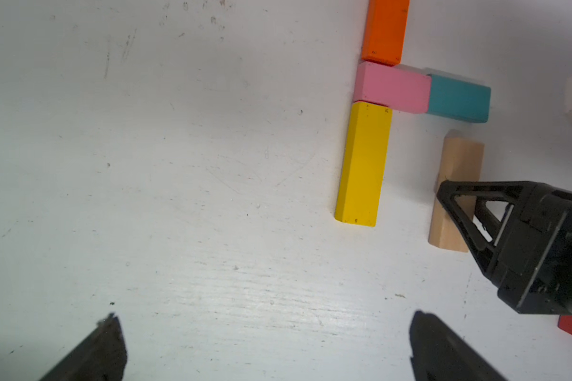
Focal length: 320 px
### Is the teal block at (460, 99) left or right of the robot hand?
right

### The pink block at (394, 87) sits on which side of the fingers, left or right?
right

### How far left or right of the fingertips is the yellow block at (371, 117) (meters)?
right 0.075 metres

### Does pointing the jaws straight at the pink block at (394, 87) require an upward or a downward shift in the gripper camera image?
up

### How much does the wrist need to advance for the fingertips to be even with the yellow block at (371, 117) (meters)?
roughly 0.168 metres

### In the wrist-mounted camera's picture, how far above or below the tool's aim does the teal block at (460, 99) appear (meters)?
up 0.004 metres

